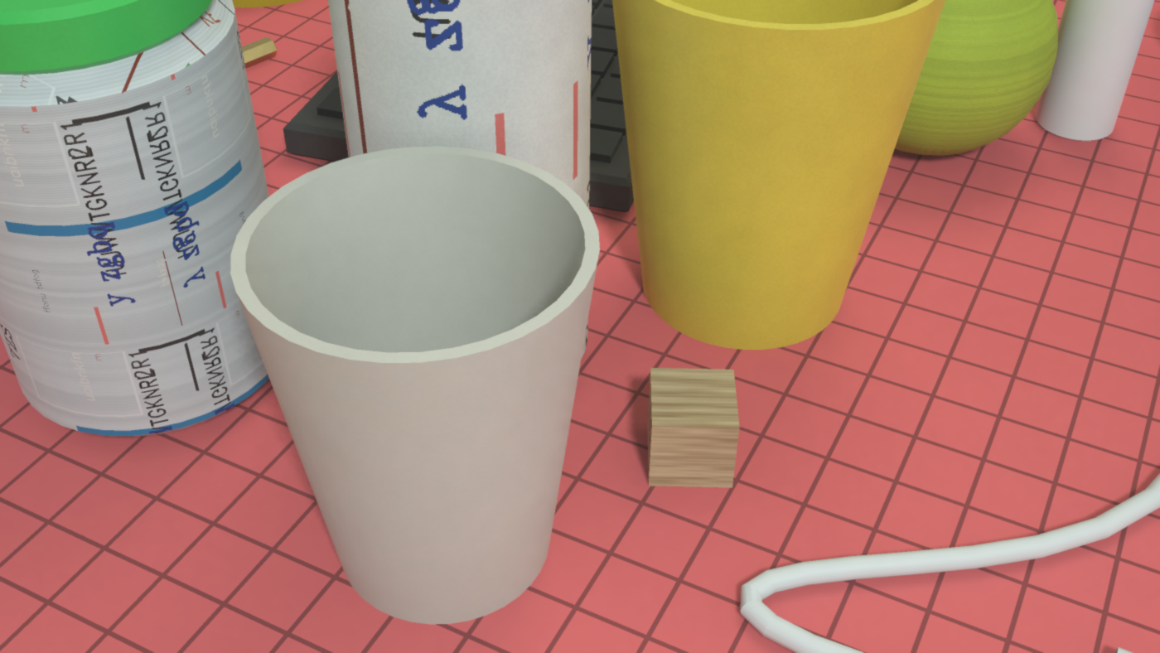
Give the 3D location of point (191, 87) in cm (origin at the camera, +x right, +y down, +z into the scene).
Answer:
(-9.1, -5.6, 29.3)

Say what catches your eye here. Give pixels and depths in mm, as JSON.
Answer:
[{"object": "block", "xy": [692, 428], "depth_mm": 321}]

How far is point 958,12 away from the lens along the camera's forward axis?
1.348 feet

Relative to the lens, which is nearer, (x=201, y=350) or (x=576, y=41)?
(x=576, y=41)

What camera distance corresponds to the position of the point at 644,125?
1.120 feet

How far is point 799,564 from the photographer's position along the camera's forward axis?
1.008ft

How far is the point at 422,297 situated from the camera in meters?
0.308

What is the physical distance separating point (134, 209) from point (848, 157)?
7.10 inches

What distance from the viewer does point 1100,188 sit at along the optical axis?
44.7cm

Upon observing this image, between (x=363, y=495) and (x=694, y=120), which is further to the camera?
(x=694, y=120)

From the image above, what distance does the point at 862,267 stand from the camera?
0.410 metres

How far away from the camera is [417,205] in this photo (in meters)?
0.295

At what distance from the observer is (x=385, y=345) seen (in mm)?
311

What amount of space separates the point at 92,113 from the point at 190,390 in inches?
3.41

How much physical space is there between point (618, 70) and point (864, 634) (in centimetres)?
25.4

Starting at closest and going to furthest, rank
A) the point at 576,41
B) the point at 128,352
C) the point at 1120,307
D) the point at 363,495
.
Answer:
the point at 363,495, the point at 576,41, the point at 128,352, the point at 1120,307

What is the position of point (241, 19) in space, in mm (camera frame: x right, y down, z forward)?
(-148, -134, 547)

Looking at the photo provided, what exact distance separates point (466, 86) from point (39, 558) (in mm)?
161
